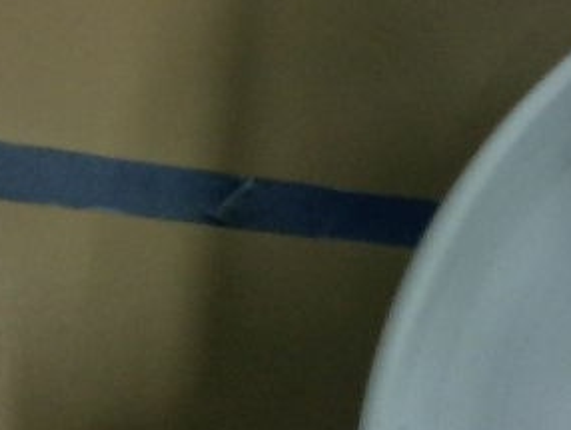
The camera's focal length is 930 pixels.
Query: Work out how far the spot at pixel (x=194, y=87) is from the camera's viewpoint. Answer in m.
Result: 0.177 meters
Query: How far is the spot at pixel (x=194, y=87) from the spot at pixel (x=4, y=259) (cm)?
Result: 4.7 centimeters
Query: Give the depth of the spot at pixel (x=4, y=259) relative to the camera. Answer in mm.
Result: 169 millimeters
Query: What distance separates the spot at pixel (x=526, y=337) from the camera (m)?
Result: 0.186 meters
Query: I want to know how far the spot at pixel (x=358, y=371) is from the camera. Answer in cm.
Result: 19.0 centimeters
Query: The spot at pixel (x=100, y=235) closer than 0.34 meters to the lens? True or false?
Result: true
